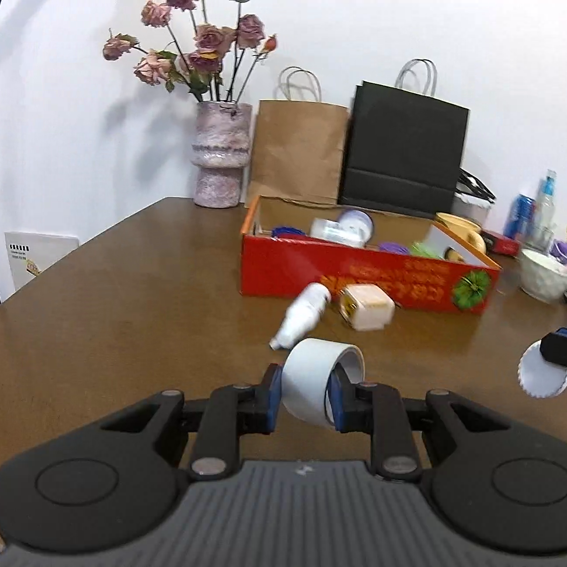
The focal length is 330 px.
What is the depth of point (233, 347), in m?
0.278
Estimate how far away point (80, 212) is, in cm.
79.9
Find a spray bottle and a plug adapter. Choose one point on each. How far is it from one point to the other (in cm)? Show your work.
Spray bottle: at (303, 316), depth ≈ 29.8 cm
Plug adapter: at (366, 307), depth ≈ 31.8 cm
Difference in the image plane ≈ 6.3 cm
Depth difference = 31.8 − 29.8 = 2.0 cm
Distance = √(difference in the image plane² + depth difference²) = √(6.3² + 2.0²) = 6.6 cm
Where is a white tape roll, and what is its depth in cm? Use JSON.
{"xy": [322, 379], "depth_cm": 13.0}
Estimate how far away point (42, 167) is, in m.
0.724
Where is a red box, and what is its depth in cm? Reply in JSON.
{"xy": [351, 272], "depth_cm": 35.5}
